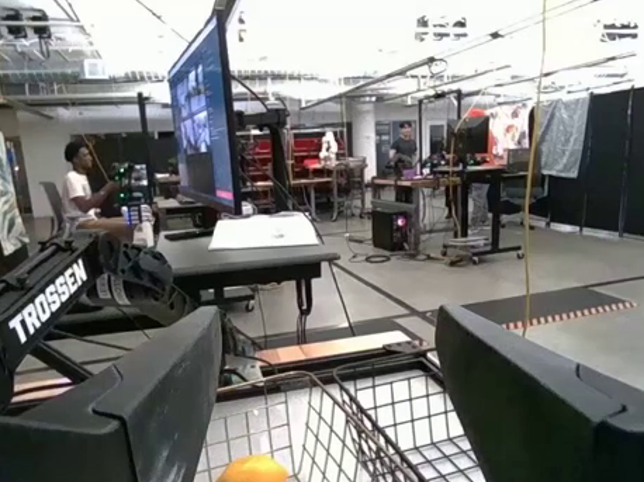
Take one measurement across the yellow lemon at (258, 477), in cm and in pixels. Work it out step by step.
Real size ≈ 7.7 cm
Opposite edges: (218, 477), (286, 477)
Size in the image = 286 - 218 = 68 px
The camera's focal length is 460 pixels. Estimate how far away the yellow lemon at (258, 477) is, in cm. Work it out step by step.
Distance from the camera = focal length · real size / size in the image = 460 · 7.7 / 68 = 52.1 cm
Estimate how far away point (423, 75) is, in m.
5.933
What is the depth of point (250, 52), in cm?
559.1
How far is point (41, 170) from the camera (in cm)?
557.4
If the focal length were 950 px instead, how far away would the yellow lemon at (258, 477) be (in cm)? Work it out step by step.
Distance from the camera = focal length · real size / size in the image = 950 · 7.7 / 68 = 107.6 cm
